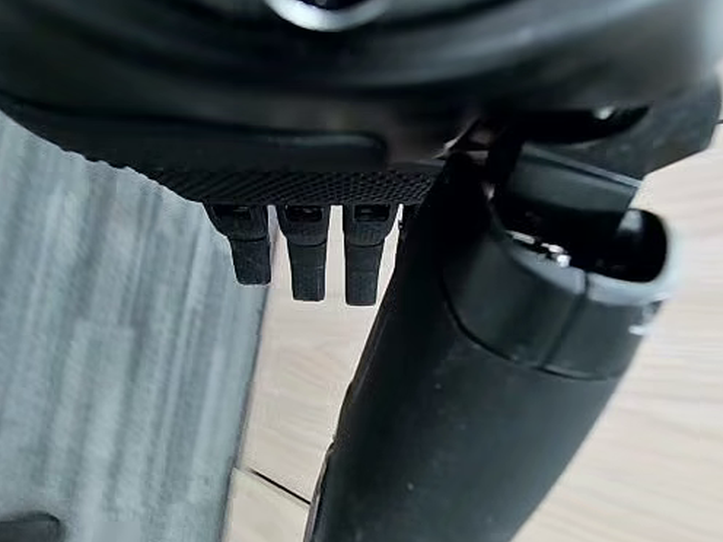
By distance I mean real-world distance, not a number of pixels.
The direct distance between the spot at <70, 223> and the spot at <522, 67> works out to 0.649 metres.
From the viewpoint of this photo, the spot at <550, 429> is 0.065 metres away.
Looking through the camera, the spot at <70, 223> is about 0.563 metres away.
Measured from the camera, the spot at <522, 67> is 0.048 metres away.
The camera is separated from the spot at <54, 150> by 0.549 metres.
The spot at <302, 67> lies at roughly 0.050 metres from the camera.
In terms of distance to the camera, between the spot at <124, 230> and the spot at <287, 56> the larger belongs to the spot at <124, 230>.
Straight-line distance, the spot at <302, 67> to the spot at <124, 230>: 0.644 metres.
